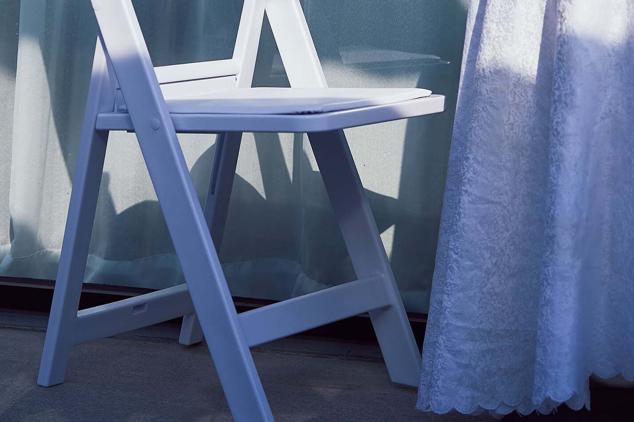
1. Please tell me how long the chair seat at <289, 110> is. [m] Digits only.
0.46
